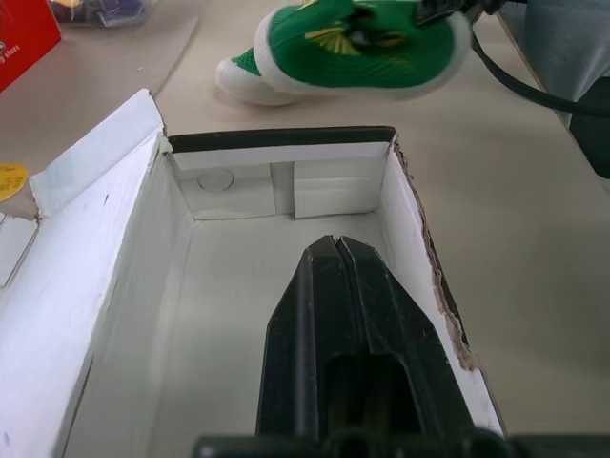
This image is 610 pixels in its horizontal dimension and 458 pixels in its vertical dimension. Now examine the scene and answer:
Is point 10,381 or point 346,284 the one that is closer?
point 346,284

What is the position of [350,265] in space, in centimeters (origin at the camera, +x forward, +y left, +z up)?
(7.6, -0.9, -0.7)

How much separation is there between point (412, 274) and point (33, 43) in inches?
14.19

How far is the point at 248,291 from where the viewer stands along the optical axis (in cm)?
17.6

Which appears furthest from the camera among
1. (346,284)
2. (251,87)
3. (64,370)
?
(251,87)

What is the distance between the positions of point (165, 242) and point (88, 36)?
0.949 feet

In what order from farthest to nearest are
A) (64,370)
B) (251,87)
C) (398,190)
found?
1. (251,87)
2. (398,190)
3. (64,370)

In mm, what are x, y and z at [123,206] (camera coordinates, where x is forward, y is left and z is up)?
(140, 68, 9)

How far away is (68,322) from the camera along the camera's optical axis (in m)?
0.118

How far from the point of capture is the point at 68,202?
7.24 inches

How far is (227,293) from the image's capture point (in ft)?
0.576

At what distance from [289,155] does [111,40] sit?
276 mm

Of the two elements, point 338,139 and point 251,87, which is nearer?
point 338,139

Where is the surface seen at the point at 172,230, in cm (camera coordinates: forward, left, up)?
(17.6, 6.2, 0.0)

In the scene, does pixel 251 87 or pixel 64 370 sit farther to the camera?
pixel 251 87

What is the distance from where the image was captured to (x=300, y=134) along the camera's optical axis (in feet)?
0.539

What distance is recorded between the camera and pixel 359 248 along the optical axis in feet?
0.274

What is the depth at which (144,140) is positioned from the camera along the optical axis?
6.48 inches

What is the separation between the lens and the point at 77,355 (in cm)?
10.4

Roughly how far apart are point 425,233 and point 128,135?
136mm

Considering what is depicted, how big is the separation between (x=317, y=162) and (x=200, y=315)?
3.43 inches

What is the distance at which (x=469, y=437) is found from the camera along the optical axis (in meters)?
0.052

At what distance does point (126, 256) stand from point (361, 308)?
0.094 meters
